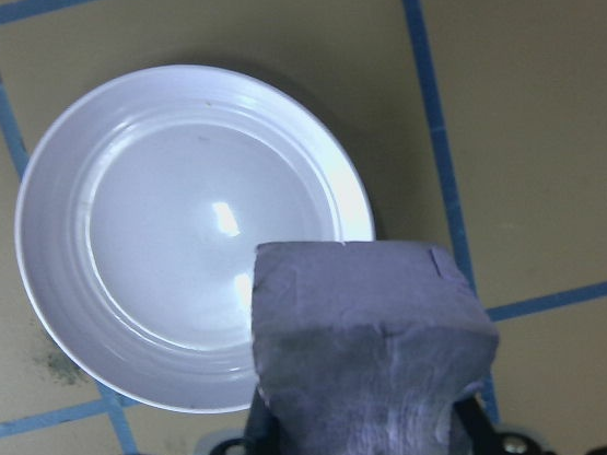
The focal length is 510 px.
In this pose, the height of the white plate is 2 cm.
